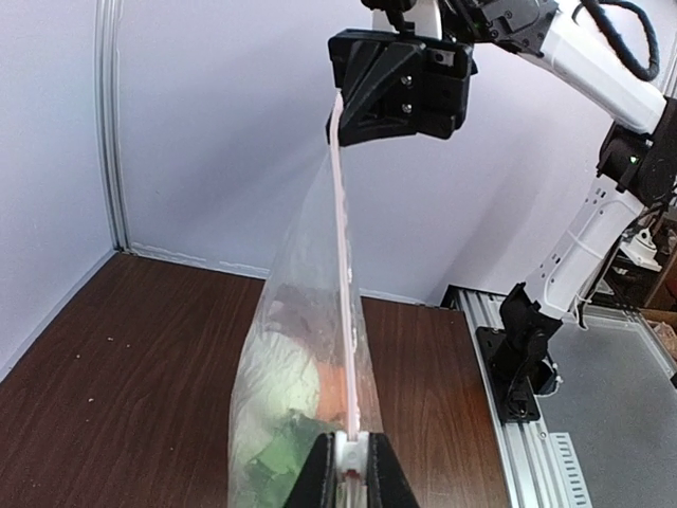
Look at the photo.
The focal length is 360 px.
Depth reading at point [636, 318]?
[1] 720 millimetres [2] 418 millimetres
[1]
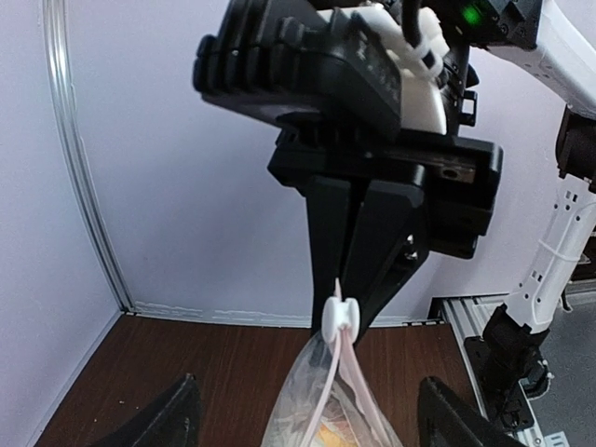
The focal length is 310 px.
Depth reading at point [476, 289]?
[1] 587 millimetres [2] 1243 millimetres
[1]
